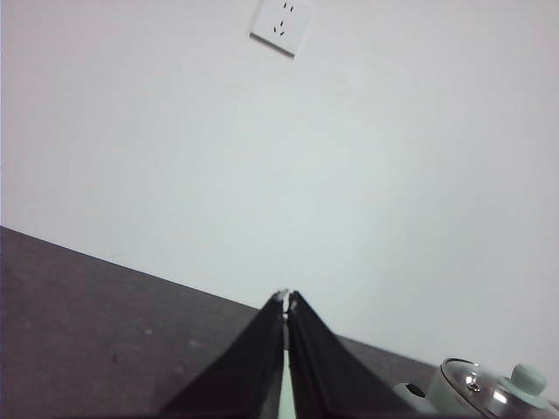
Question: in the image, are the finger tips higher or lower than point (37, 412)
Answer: higher

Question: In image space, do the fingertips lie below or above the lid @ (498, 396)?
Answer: above

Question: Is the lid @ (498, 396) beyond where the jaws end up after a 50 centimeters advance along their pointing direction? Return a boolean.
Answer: false

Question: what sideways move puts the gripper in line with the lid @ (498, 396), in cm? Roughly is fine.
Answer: right: 23

